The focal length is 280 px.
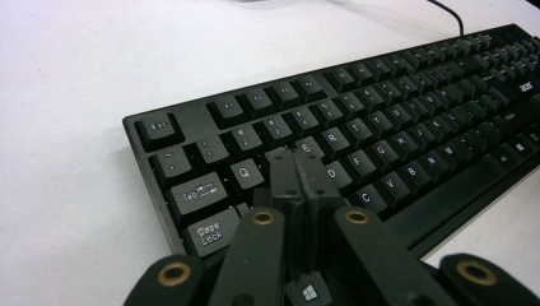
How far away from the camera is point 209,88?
0.19 meters

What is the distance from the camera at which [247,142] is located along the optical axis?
142 mm

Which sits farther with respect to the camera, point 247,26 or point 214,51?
point 247,26

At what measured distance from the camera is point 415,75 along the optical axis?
8.26 inches

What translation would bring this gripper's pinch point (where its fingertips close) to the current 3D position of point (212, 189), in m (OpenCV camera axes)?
(-0.036, 0.009, 0.011)

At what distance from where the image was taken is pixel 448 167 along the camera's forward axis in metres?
0.16

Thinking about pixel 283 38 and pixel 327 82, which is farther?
pixel 283 38

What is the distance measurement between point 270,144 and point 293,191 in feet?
0.22

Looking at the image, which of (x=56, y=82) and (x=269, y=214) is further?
(x=56, y=82)

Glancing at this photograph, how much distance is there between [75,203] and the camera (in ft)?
0.42

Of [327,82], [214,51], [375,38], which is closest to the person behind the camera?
[327,82]

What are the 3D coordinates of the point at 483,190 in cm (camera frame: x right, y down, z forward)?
(12.8, 2.2, 16.4)

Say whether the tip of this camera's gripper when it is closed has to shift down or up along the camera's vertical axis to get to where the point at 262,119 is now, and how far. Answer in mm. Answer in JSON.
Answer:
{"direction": "up", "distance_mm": 26}

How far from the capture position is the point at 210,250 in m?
0.11

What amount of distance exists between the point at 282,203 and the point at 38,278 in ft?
0.35

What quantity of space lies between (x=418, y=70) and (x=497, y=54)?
10.8 centimetres

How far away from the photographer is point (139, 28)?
207 millimetres

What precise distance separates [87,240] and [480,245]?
211 millimetres

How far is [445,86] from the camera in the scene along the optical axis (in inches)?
8.67

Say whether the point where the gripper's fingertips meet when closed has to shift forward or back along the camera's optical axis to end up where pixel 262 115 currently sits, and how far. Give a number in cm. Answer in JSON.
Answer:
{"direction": "forward", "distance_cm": 4.5}

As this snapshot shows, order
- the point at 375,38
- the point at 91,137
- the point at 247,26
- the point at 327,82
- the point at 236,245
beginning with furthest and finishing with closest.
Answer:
the point at 375,38
the point at 247,26
the point at 327,82
the point at 91,137
the point at 236,245

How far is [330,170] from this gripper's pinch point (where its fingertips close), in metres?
0.04

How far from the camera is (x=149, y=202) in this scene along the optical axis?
136 mm

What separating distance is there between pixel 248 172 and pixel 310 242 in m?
0.06

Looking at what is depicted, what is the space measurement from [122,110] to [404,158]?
0.17m

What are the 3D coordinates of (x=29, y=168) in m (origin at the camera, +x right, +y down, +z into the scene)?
(-0.116, 0.008, 0.132)

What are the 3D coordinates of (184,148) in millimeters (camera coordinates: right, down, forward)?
(-42, -2, 136)
